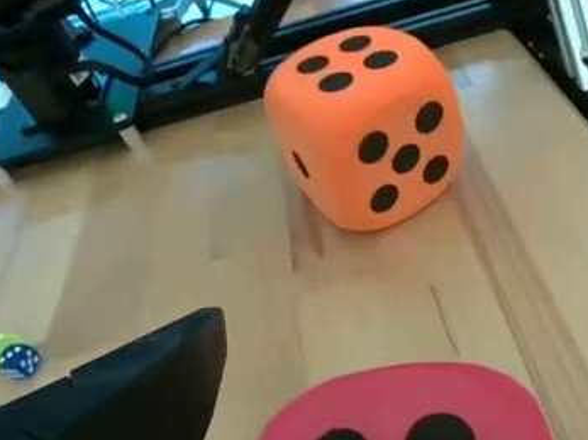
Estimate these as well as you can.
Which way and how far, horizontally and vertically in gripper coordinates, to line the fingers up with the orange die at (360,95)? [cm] 1.4 centimeters to the left, 3.1 centimeters up
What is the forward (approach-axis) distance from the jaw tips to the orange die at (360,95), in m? 0.163 meters
